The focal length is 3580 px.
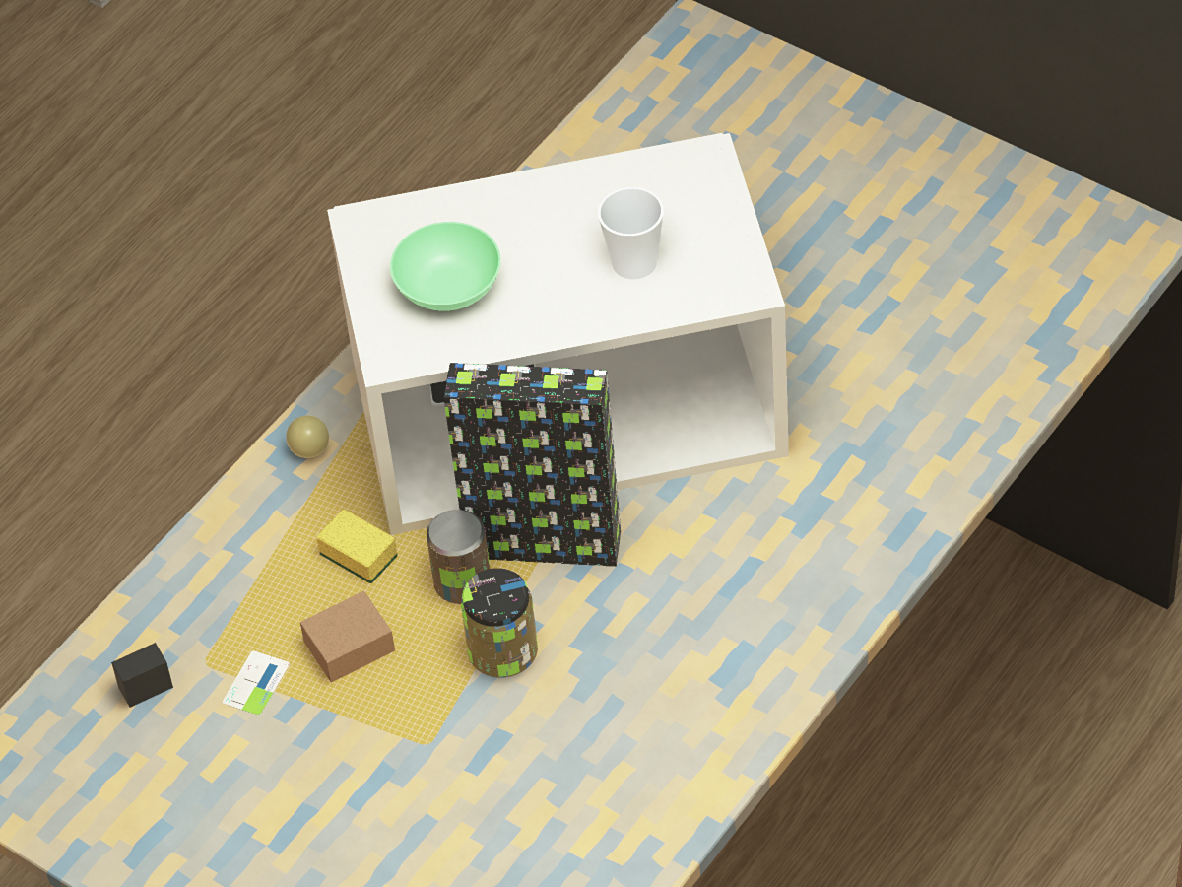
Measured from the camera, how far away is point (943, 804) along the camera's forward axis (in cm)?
536.5

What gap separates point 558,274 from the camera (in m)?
4.515

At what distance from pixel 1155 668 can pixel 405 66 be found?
1.822 m

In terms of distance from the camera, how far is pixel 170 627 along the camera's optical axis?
15.015ft

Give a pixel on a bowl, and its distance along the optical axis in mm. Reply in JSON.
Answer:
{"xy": [445, 265], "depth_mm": 4529}

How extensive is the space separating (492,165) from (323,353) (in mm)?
500

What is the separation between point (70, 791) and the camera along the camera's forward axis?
4426 millimetres

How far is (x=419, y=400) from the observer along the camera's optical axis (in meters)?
4.766

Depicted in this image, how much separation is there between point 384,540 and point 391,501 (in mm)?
51

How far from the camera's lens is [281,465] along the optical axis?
4733 mm

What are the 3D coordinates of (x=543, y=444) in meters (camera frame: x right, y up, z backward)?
(-0.059, -0.002, -4.415)

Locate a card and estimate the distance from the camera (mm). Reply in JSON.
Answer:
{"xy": [256, 683], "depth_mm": 4512}

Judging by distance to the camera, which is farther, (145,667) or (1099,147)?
(1099,147)

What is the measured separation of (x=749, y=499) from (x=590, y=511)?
0.251 m

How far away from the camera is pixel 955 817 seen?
5.349 metres

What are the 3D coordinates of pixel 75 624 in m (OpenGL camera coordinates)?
(-0.817, -0.286, -5.673)

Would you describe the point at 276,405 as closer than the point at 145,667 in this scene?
No

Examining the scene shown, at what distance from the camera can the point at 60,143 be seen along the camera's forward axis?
20.813 ft

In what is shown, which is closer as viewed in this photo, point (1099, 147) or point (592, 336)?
point (592, 336)
